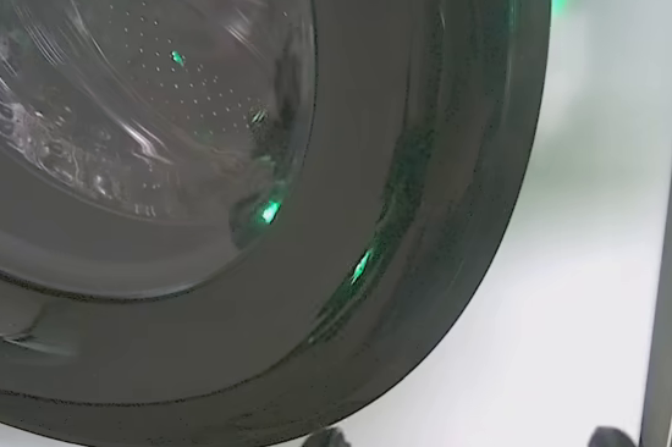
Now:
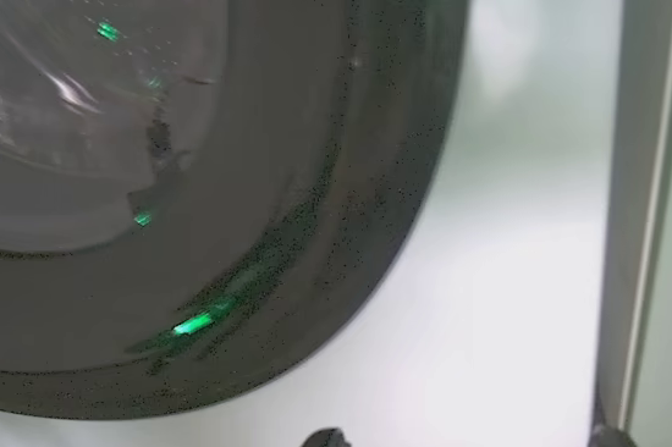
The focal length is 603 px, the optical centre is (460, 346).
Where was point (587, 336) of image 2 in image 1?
[634, 385]
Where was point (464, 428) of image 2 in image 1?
out of view
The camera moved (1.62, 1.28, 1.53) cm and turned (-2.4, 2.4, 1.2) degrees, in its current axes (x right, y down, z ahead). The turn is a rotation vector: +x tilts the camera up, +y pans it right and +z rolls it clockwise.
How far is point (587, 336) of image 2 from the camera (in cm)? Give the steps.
Match in image 1: (634, 385)
Lens distortion: small
With the camera's turn undone = (634, 385) rotated by (2.4, -2.4, -1.2) degrees = (607, 356)
Disparity in x = 607 - 587 = 20 px
Pixels from centre = 607 - 460 = 147 px
Depth = (focal length · move right - pixels from centre · move ahead) / disparity = (603 · 1.62 - 147 · 1.53) / 20 = (976.86 - 224.91) / 20 = 751.95 / 20 = 37.6 cm
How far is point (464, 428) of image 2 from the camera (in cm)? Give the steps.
Match in image 1: out of view, so can't triangulate
Estimated depth ≈ 42.5 cm
